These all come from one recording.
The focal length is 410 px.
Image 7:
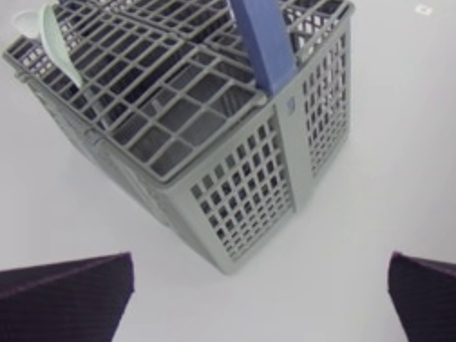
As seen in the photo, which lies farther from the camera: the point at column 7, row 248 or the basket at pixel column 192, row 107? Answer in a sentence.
That would be the point at column 7, row 248.
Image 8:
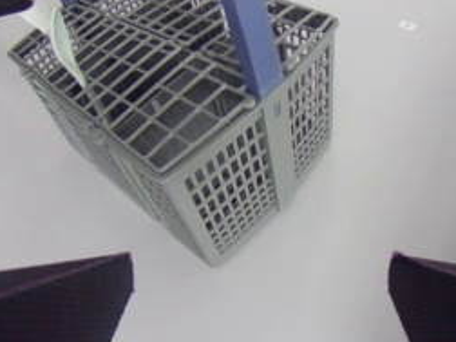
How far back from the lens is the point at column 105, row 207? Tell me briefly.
Close to 39.1 cm.
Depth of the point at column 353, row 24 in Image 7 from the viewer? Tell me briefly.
Estimated at 38.0 cm.
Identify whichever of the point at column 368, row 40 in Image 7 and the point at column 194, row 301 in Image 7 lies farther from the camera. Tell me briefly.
The point at column 368, row 40 in Image 7.
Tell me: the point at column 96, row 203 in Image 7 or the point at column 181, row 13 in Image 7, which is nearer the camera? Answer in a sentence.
That's the point at column 181, row 13 in Image 7.
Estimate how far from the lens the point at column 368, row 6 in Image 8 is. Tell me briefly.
About 46.1 cm.
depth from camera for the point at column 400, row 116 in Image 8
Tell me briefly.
About 37.4 cm.
